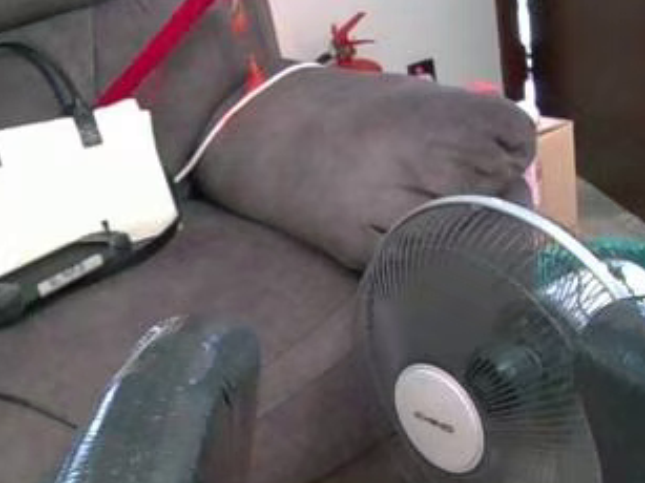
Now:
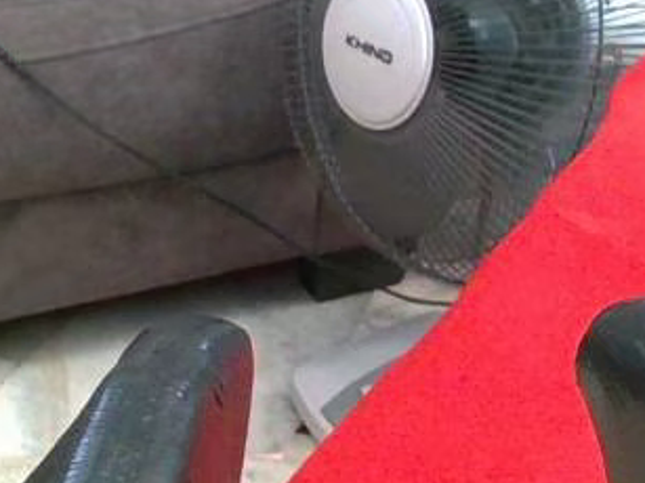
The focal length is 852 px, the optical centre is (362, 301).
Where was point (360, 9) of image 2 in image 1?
[418, 394]
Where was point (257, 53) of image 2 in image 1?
[344, 393]
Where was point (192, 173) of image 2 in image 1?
out of view
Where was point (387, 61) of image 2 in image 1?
[451, 431]
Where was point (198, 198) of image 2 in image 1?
out of view
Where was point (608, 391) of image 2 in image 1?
on the gripper
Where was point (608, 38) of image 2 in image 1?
hidden
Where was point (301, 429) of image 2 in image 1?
out of view
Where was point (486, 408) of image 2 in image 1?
out of view
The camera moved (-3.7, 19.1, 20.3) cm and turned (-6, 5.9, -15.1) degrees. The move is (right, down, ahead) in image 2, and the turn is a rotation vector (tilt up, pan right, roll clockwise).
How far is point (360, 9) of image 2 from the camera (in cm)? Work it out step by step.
Same point in image 1: (418, 394)
Lens distortion: small
With the camera's turn undone = (418, 394) rotated by (6, -5.9, 15.1) degrees = (317, 305)
Disparity in y = 305 - 9 = 296 px
Pixels from centre = 305 - 301 = 4 px
Depth = (focal length × move down - pixels from centre × move ahead) / disparity = (852 × 19.1 - 4 × 20.3) / 296 = (16273.2 - 81.2) / 296 = 16192 / 296 = 54.7 cm
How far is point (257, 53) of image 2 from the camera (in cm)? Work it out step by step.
Same point in image 1: (344, 393)
Lens distortion: small
With the camera's turn undone = (344, 393) rotated by (6, -5.9, 15.1) degrees = (245, 285)
Disparity in y = 285 - 53 = 232 px
Pixels from centre = 285 - 301 = -16 px
Depth = (focal length × move down - pixels from centre × move ahead) / disparity = (852 × 19.1 - (-16) × 20.3) / 232 = (16273.2 - (-324.8)) / 232 = 16598 / 232 = 71.5 cm
